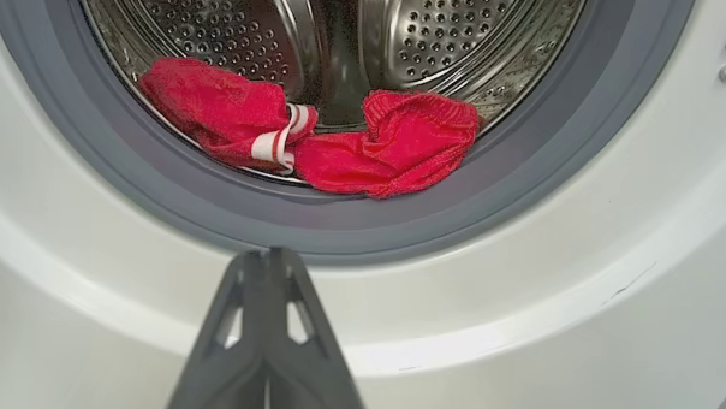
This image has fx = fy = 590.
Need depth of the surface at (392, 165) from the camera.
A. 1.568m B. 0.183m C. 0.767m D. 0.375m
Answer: D. 0.375m
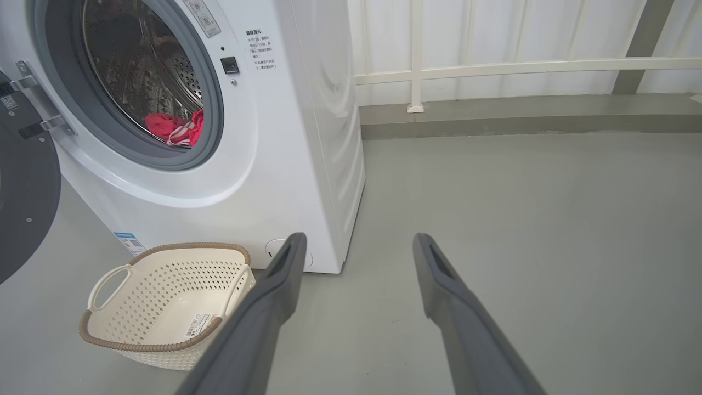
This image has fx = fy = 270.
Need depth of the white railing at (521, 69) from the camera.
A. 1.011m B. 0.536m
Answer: A. 1.011m
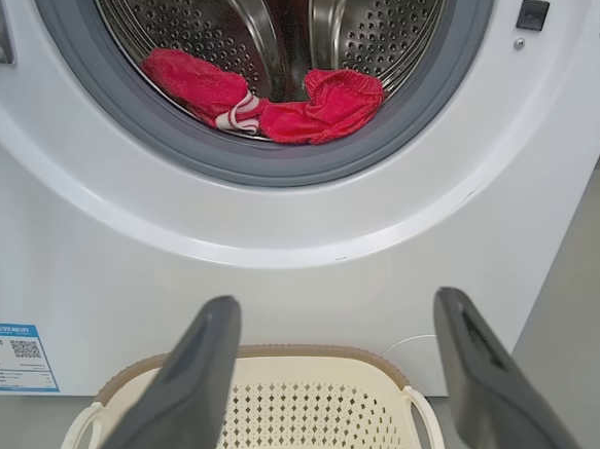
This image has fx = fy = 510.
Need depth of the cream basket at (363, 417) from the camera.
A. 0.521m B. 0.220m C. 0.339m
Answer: A. 0.521m
